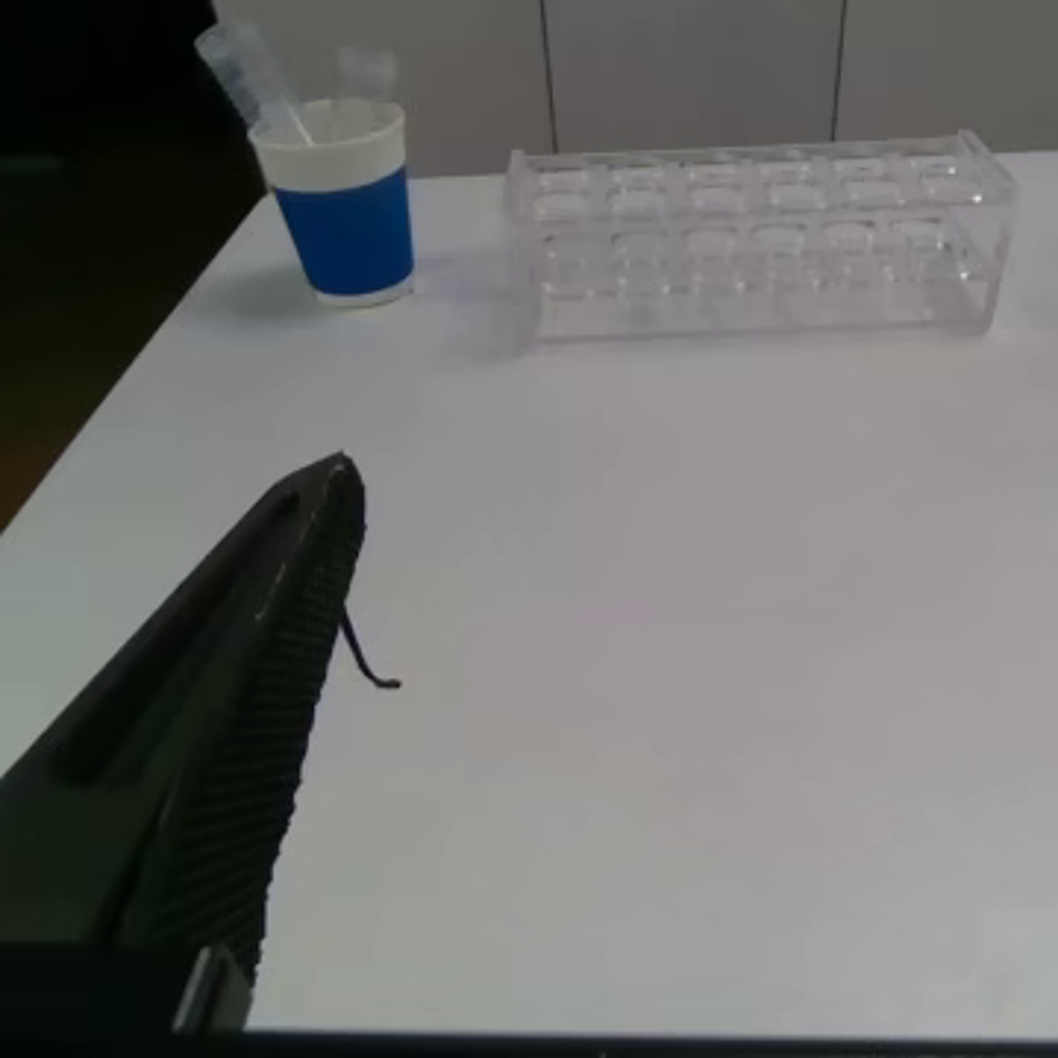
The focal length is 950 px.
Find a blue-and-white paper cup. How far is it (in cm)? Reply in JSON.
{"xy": [336, 177], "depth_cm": 46.9}
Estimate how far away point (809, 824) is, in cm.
27.4
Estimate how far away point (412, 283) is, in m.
0.539
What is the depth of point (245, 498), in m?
0.397
